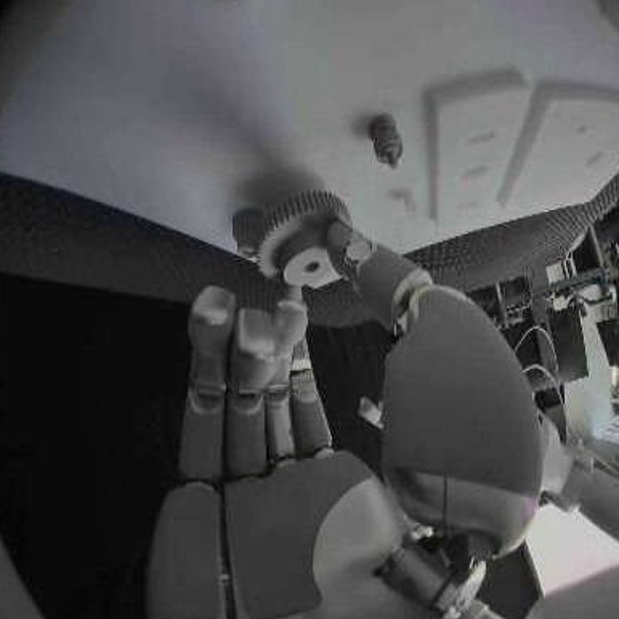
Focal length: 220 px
Checking: how far is the surface at (178, 199) from my camera right now? Roughly is fine. Tell me briefly. 11cm.
What's the depth of the small peg located at (384, 137) in this frame? Roughly is fine. Answer in a sentence. I'd estimate 8cm.
Is the surface at (422, 260) in excess of 50cm from the lens? No
Let me know the depth of the surface at (198, 217). Roughly is fine. Tell me briefly. 13cm from the camera.
Now determine: the surface at (387, 222) or the surface at (368, 165), which is farther from the camera? Answer in a sentence. The surface at (387, 222) is the more distant one.
Quick one: depth of the surface at (162, 292)? Roughly is fine. Answer in a sentence. The camera is 22cm from the surface at (162, 292).
please estimate depth for the surface at (323, 311)
Roughly is fine. Tell me briefly. Maybe 45cm.
What is the Euclidean distance between the surface at (198, 217) and the small peg located at (384, 137)? Roughly is fine. Answer in a sentence. It comes to 12cm.
